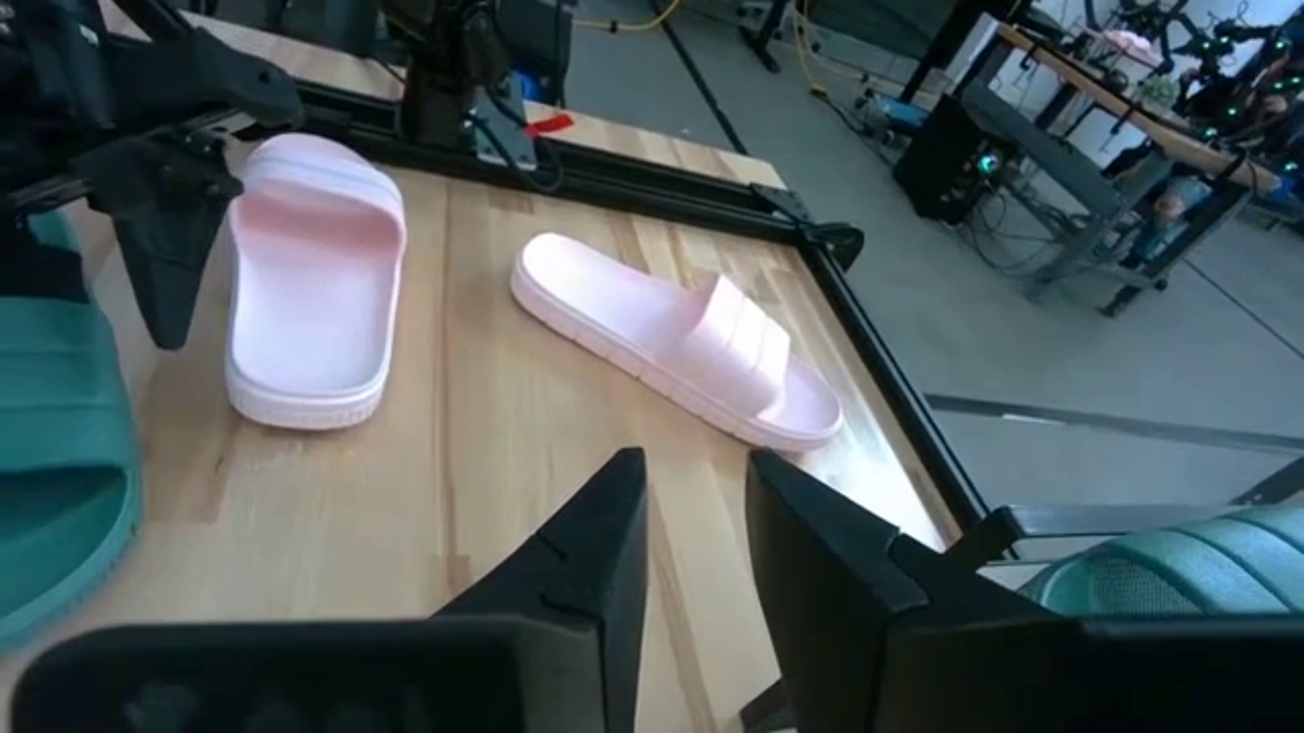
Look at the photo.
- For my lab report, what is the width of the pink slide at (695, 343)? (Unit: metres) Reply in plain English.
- Width-wise, the pink slide at (695, 343) comes in at 0.087 m.
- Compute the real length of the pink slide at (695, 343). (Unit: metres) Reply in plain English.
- Measured end to end, the pink slide at (695, 343) is approximately 0.253 m.
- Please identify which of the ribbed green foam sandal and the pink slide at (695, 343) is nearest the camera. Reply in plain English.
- Between the pink slide at (695, 343) and the ribbed green foam sandal, the nearer to the camera turns out to be the ribbed green foam sandal.
